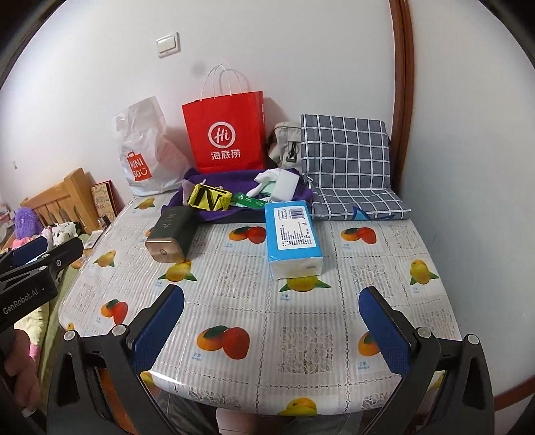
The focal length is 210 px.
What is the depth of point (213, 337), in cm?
28.0
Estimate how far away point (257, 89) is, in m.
0.570
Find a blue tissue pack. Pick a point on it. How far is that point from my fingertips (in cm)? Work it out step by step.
Where the fingertips would meet: pixel (273, 284), depth: about 12.9 cm
Blue tissue pack: pixel (294, 251), depth: about 33.3 cm
Forward = object depth - fingertip depth = 33.3 - 12.9 = 20.4 cm
Right of the fingertips: about 3.5 cm
Down from the fingertips: about 0.2 cm
Straight-line distance = sqrt(forward^2 + right^2 + down^2) = sqrt(20.4^2 + 3.5^2 + 0.2^2) = 20.7 cm
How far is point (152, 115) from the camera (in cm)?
45.6
